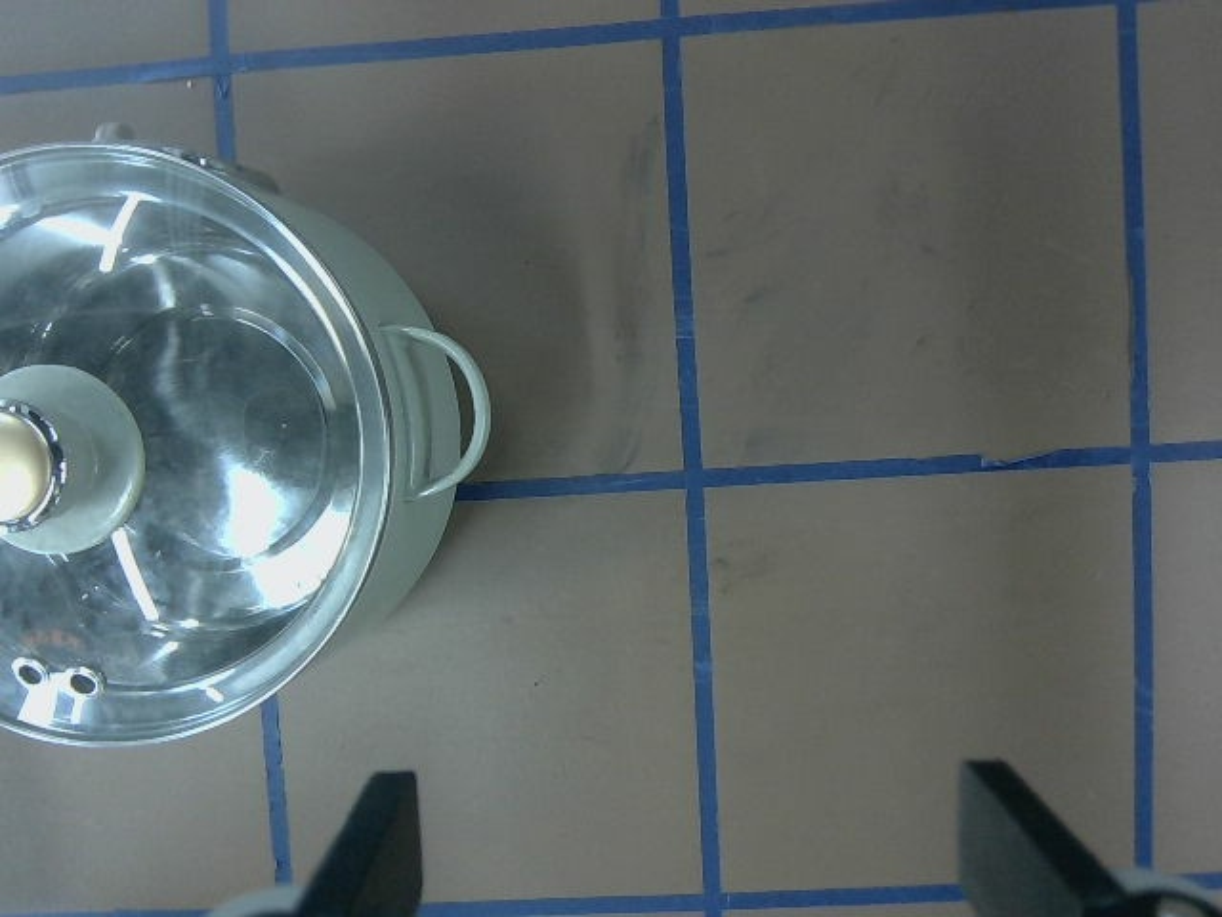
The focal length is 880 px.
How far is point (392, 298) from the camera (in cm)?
39.3
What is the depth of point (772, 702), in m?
0.486
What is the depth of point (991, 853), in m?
0.132
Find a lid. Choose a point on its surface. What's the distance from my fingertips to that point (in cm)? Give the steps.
Where the fingertips would meet: at (682, 784), depth ≈ 16.0 cm
Lid: at (197, 444), depth ≈ 42.4 cm
Forward = object depth − fingertip depth = 42.4 − 16.0 = 26.4 cm
Right of the fingertips ≈ -21.5 cm
Down from the fingertips ≈ -6.4 cm
Distance = √(forward² + right² + down²) = √(26.4² + (-21.5)² + (-6.4)²) = 34.6 cm
